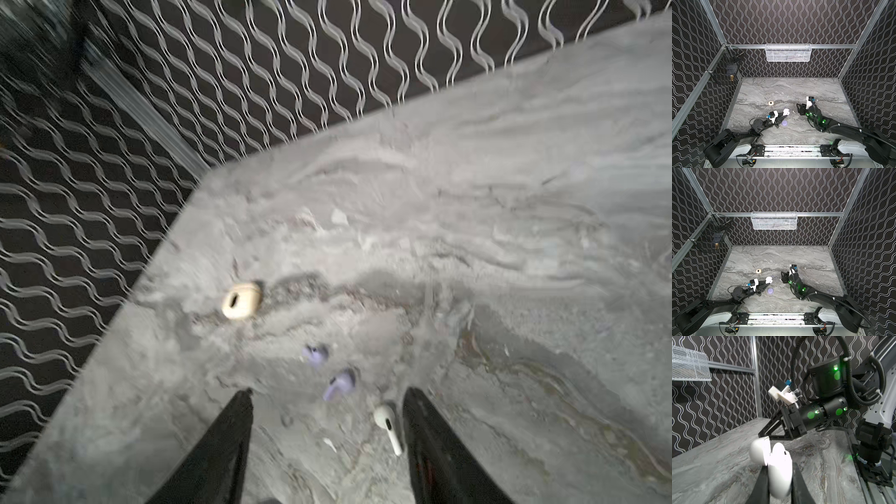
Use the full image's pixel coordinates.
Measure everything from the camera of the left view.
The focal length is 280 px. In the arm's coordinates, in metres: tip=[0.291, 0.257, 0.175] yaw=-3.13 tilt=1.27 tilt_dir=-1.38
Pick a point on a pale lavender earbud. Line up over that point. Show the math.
Pale lavender earbud: at (339, 384)
Spot straight below the gripper: (437, 467)
Gap right in the picture: about -0.066 m
Gap up in the picture: about 0.060 m
Picture right, in the arm's axes = (cos(yaw), sin(yaw)) = (cos(-3.13), sin(-3.13)) = (-1.000, -0.012)
Picture up, in the arm's axes = (-sin(yaw), cos(yaw)) = (0.012, -1.000)
Move = gap right * picture right + gap up * picture up = -0.066 * (-1.000, -0.012) + 0.060 * (0.012, -1.000) = (0.067, -0.059) m
Target = tip + move = (0.291, 0.257) + (0.067, -0.059) = (0.358, 0.198) m
Distance to move = sqrt(0.067^2 + (-0.059)^2) = 0.089 m
Already lined up (within 0.02 m)? 0.089 >= 0.02, so no
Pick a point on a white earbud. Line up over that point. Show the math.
White earbud: at (387, 426)
Spot straight below the gripper: (437, 467)
Gap right in the picture: about -0.031 m
Gap up in the picture: about 0.026 m
Picture right, in the arm's axes = (cos(yaw), sin(yaw)) = (cos(-3.13), sin(-3.13)) = (-1.000, -0.012)
Picture up, in the arm's axes = (-sin(yaw), cos(yaw)) = (0.012, -1.000)
Move = gap right * picture right + gap up * picture up = -0.031 * (-1.000, -0.012) + 0.026 * (0.012, -1.000) = (0.031, -0.026) m
Target = tip + move = (0.291, 0.257) + (0.031, -0.026) = (0.322, 0.231) m
Distance to move = sqrt(0.031^2 + (-0.026)^2) = 0.040 m
Already lined up (within 0.02 m)? 0.040 >= 0.02, so no
